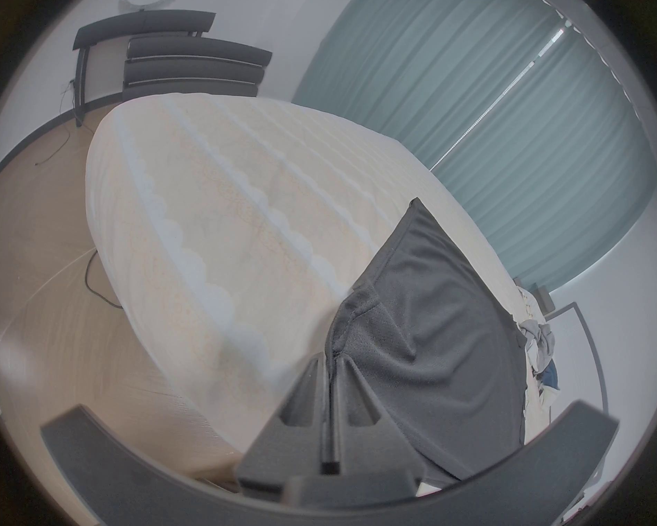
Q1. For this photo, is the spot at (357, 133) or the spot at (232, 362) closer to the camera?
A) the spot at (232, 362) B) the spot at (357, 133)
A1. A

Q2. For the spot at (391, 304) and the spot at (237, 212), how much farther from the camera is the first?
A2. 2.2 centimetres

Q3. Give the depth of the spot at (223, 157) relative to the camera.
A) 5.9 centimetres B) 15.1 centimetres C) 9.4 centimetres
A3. B

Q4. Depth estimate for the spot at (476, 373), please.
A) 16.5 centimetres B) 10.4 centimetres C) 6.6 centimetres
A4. A

